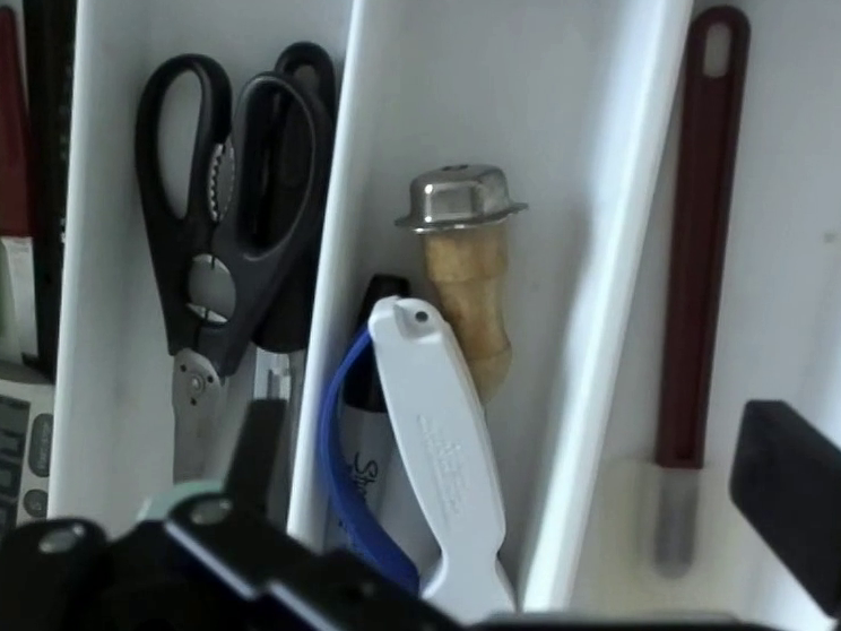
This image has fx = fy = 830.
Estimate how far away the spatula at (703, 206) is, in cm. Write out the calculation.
Real span ~ 20.9 cm
Edges: (674, 574), (719, 7)
Span in pixels = sqrt((719 - 674)**2 + (574 - 7)**2) = 569 px
Depth = focal length * real span / span in pixels = 830 * 20.9 / 569 = 30.5 cm
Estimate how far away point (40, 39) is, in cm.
31.2
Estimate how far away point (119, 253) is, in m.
0.32
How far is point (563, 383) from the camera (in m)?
0.30
